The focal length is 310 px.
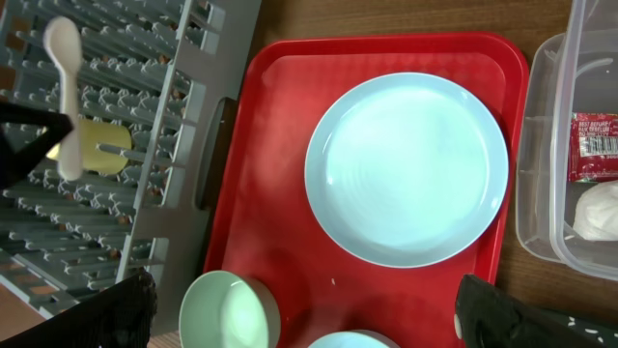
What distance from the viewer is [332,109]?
1.088 ft

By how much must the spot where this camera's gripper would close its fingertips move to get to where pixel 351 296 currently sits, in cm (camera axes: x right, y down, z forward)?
(4.5, 8.9, 22.0)

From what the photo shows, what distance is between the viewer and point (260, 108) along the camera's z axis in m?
0.394

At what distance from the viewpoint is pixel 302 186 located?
13.96 inches

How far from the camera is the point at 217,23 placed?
374 mm

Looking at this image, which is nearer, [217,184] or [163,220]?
[163,220]

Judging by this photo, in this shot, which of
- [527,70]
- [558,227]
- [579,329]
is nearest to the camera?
[558,227]

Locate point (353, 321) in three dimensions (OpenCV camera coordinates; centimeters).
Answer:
(4.7, 14.8, 31.0)

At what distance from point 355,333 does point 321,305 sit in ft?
0.155

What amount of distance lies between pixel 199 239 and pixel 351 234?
0.201 meters

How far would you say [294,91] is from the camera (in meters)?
0.376

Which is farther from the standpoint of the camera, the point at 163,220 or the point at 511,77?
the point at 163,220

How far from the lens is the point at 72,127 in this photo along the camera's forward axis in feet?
0.896

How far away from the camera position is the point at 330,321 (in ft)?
1.050

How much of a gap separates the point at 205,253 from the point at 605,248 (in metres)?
0.395

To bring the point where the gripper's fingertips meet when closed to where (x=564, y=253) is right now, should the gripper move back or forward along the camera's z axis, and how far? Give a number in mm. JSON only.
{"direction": "forward", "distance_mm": 77}

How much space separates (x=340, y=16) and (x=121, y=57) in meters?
0.361

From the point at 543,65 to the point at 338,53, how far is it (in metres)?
0.194

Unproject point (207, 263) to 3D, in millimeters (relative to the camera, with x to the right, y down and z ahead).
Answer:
(-121, 111, 382)

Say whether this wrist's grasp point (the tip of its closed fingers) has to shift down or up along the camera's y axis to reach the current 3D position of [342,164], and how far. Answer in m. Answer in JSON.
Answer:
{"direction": "up", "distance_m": 0.043}

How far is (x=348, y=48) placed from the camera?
348mm

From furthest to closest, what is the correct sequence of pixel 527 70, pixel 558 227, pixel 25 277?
pixel 25 277 → pixel 527 70 → pixel 558 227

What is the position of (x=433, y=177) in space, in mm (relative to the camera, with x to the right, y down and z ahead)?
(119, 4, 294)

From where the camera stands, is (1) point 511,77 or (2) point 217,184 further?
(2) point 217,184

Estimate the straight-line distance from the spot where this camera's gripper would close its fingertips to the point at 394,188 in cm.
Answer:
23.2

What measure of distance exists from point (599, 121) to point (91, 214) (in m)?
0.582

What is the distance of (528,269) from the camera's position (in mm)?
257
